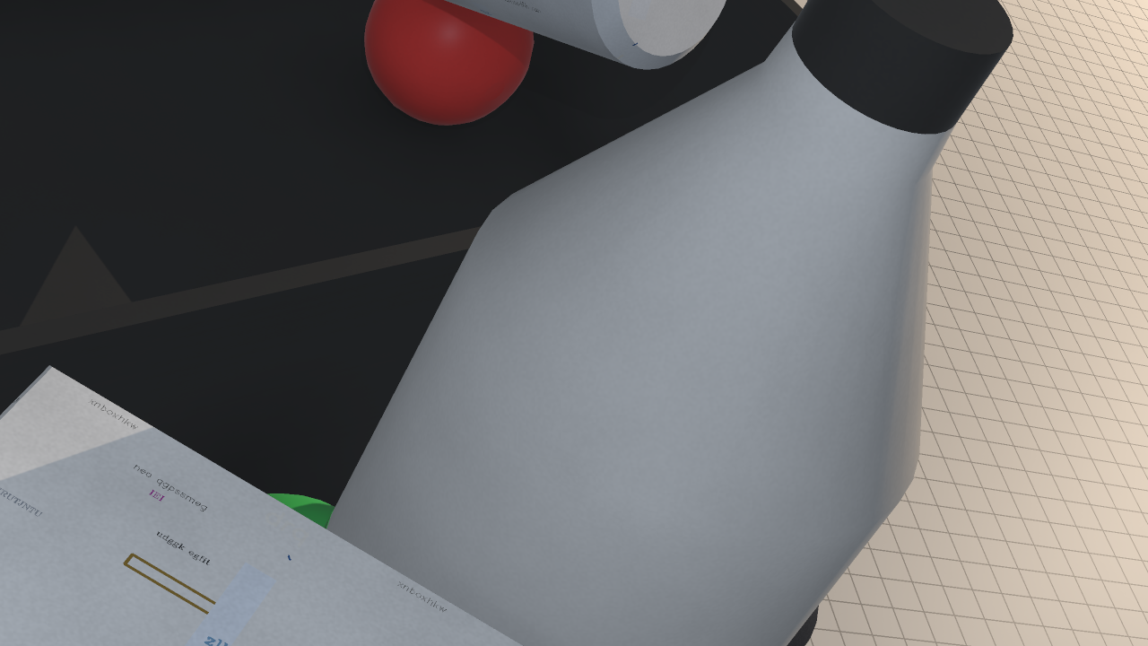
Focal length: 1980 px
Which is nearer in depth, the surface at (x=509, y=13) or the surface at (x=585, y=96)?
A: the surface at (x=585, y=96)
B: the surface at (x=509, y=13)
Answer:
B
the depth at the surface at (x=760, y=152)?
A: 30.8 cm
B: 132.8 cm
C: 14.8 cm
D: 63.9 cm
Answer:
A
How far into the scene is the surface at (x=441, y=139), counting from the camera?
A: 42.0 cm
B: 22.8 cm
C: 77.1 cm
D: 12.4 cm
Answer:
C
